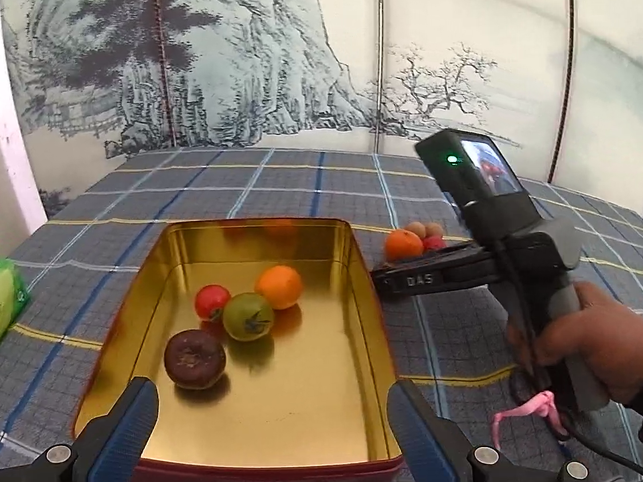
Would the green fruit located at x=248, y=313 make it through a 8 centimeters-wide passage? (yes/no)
yes
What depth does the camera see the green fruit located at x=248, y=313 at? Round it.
25 centimeters
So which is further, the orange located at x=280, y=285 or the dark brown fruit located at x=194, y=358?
the orange
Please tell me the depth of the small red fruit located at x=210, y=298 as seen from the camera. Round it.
27 centimeters
